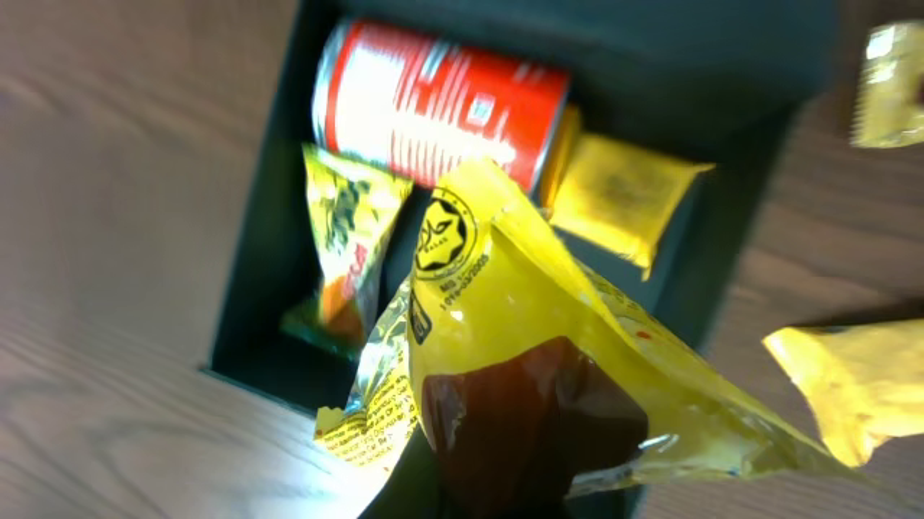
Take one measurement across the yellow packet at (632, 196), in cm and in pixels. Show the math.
Physical size ≈ 5.3 cm
Opposite edges: (570, 160), (669, 217)
Size in pixels = √((669 − 570)² + (217 − 160)²) = 114 px
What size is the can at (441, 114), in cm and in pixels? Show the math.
Physical size ≈ 10.1 cm
Opposite edges: (317, 82), (552, 143)
Size in pixels = √((552 − 317)² + (143 − 82)²) = 243 px
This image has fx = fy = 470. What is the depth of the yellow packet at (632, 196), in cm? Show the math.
Depth = focal length × physical size / size in pixels = 470 × 5.3 / 114 = 21.9 cm
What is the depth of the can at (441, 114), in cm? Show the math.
Depth = focal length × physical size / size in pixels = 470 × 10.1 / 243 = 19.5 cm
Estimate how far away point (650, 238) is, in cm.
21.9
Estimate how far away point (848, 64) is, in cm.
22.3
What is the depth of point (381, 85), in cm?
19.2
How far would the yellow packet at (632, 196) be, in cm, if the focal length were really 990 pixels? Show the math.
Depth = focal length × physical size / size in pixels = 990 × 5.3 / 114 = 46.0 cm
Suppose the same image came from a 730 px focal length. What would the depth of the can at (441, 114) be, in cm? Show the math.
Depth = focal length × physical size / size in pixels = 730 × 10.1 / 243 = 30.3 cm
